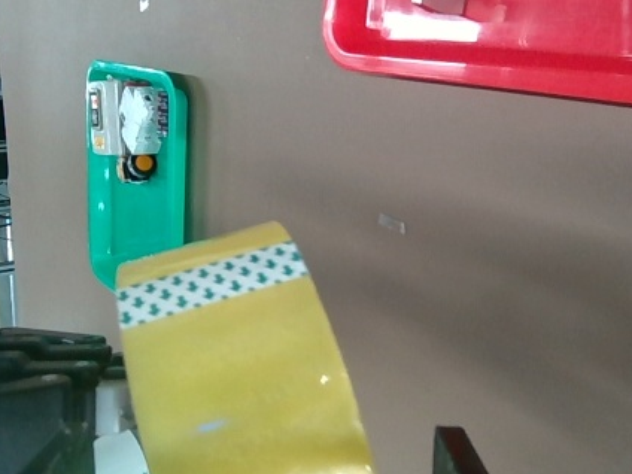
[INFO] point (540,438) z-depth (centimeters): 40.0
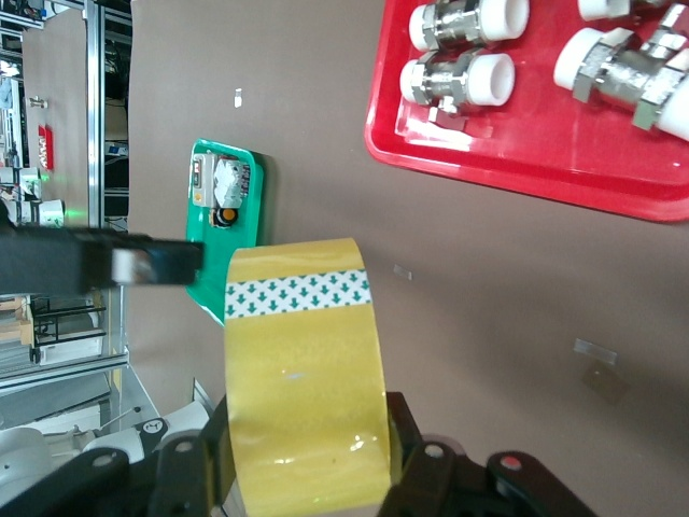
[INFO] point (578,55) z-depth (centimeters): 29.0
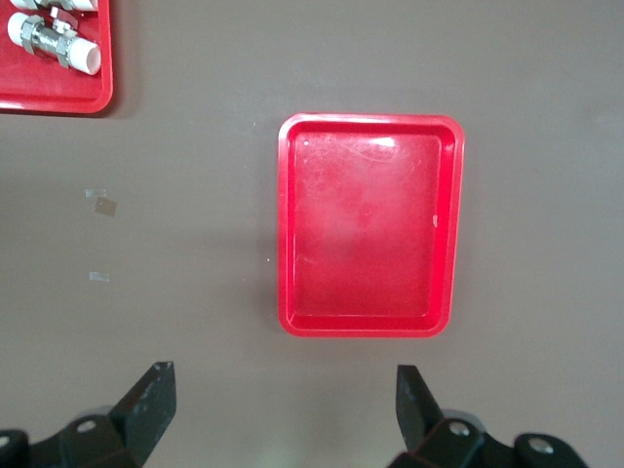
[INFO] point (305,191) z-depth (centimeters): 56.8
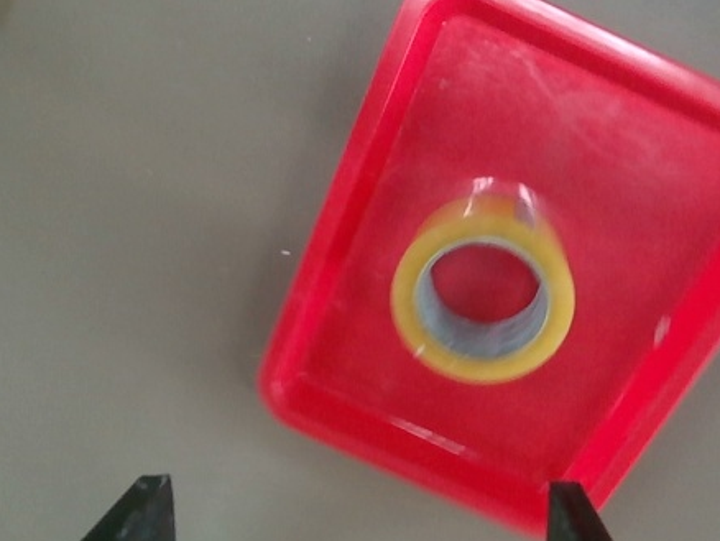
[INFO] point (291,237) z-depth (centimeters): 45.3
